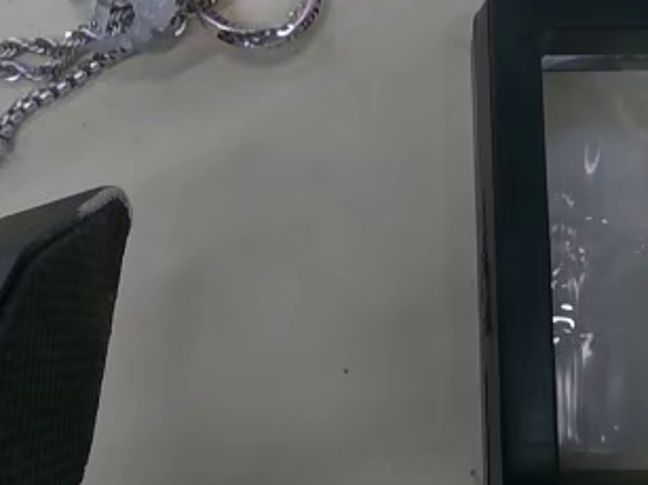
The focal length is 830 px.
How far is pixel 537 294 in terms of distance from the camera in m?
0.10

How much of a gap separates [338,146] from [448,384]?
0.04m

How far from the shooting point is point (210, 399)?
0.11 m

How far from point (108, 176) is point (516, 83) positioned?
0.06 meters

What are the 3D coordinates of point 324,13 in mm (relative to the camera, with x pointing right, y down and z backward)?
(0, -34, -120)

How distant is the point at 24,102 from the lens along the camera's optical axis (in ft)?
0.40

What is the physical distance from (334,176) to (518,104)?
0.095 ft

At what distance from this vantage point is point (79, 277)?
8.7 centimetres

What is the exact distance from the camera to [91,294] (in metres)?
0.09

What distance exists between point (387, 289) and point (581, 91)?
0.128 ft

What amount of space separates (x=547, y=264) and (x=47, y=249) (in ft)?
0.18

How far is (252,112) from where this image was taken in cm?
11.9

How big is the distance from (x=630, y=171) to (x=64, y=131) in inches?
3.19

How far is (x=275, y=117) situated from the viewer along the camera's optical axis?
0.12m

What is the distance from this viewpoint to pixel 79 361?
86mm

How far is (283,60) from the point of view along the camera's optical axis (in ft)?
0.39

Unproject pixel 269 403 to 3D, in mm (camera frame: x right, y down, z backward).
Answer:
(-7, 21, -114)

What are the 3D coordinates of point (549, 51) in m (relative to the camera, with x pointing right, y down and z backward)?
(0.030, -0.025, -0.107)
